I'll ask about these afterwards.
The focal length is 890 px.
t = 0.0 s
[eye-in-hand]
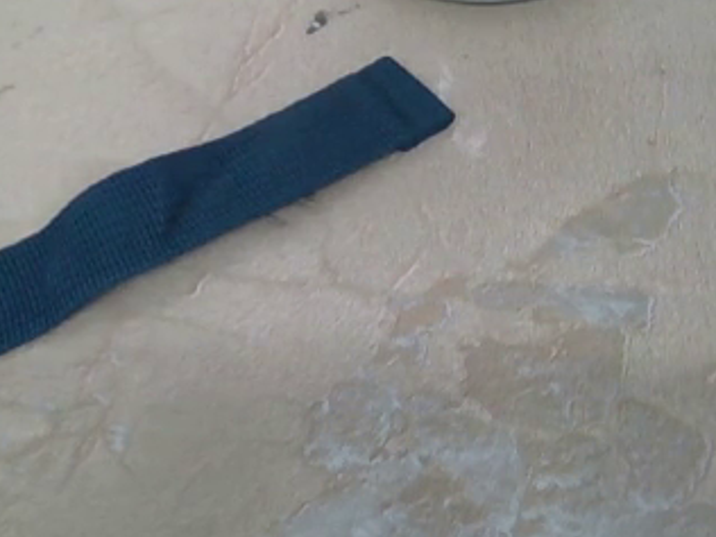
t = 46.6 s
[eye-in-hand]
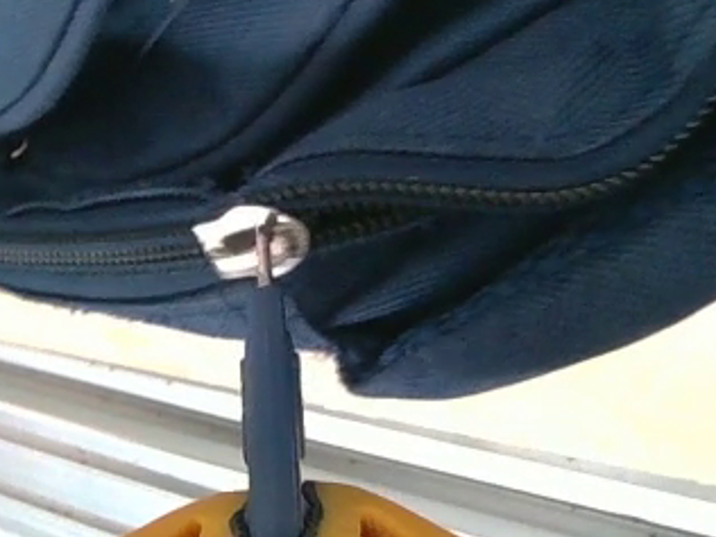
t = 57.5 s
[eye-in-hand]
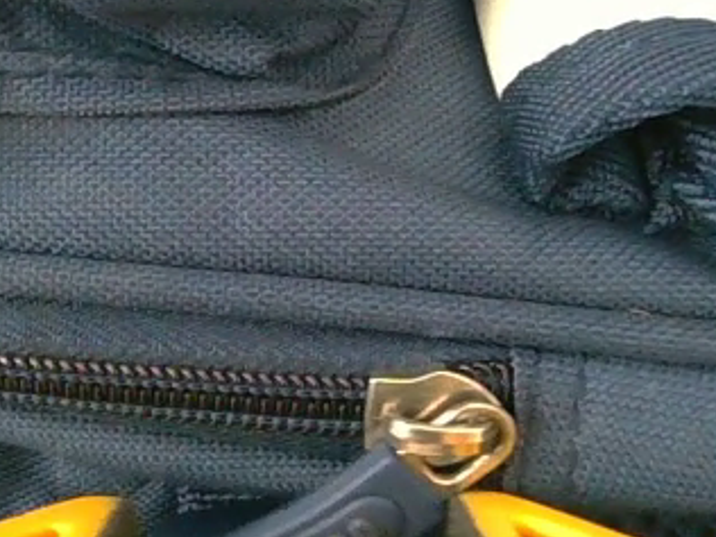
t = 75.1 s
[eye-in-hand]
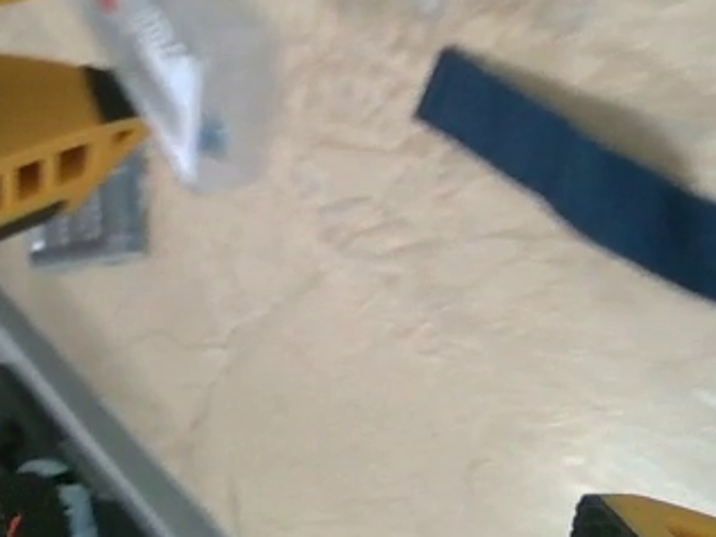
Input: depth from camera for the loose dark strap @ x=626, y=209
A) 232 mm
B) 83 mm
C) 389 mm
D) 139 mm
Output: A
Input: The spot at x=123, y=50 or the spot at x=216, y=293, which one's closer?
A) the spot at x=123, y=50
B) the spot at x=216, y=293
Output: A
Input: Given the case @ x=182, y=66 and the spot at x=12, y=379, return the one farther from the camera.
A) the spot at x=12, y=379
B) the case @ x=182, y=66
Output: A
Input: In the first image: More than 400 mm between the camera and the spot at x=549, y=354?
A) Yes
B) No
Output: B
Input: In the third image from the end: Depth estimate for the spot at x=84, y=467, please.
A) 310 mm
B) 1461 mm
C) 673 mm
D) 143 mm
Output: A
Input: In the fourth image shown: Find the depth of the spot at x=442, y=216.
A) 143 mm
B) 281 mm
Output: B
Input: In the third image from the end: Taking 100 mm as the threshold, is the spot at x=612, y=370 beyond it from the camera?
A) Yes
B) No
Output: A
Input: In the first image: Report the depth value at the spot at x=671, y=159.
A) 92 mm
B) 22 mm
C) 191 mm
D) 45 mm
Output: C
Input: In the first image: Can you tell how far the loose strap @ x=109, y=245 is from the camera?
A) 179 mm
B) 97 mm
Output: A
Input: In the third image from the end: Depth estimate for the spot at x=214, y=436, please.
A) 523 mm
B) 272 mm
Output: B
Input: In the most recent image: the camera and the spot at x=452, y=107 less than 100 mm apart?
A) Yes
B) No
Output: B
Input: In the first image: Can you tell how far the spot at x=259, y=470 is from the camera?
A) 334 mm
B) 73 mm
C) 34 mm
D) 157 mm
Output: D
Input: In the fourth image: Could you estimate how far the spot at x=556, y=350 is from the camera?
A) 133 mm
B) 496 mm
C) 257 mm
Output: C
